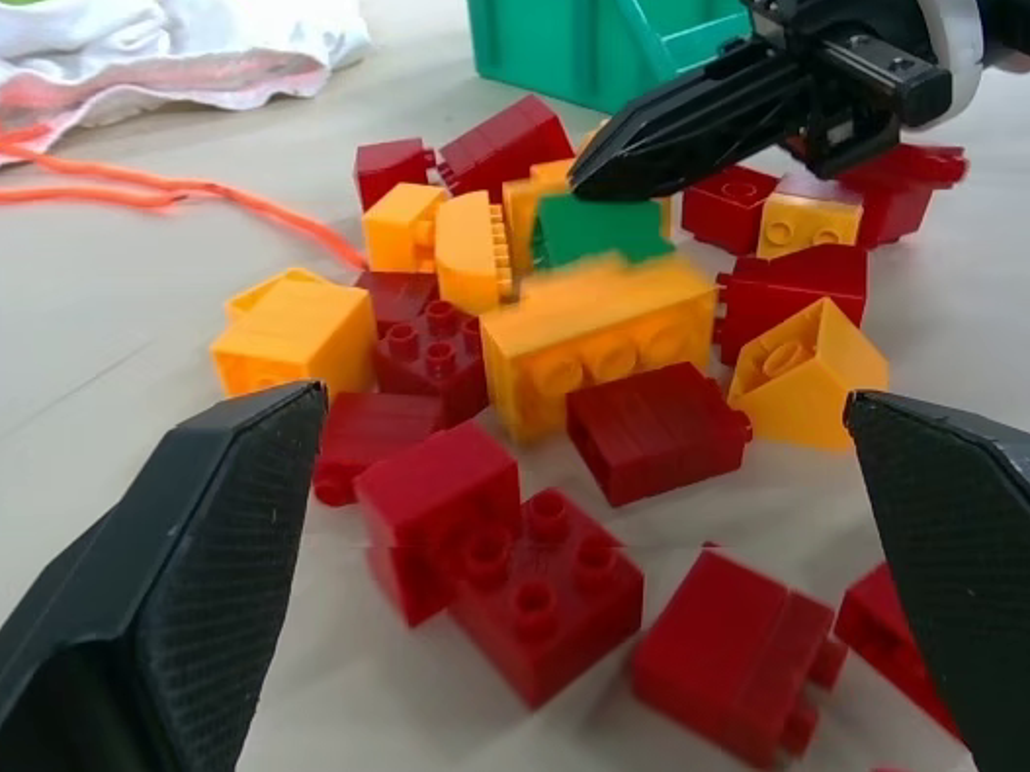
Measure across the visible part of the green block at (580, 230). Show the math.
Physical size ≈ 3.9 cm
Opposite edges: (534, 233), (659, 225)
Size in pixels = √((659 - 534)² + (233 - 225)²) = 125 px
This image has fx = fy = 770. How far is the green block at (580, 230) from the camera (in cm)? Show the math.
Depth = focal length × physical size / size in pixels = 770 × 3.9 / 125 = 24.0 cm
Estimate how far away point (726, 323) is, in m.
0.23
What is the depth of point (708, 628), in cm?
14.4
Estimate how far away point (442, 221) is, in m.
0.25
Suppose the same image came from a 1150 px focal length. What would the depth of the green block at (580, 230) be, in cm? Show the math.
Depth = focal length × physical size / size in pixels = 1150 × 3.9 / 125 = 35.9 cm
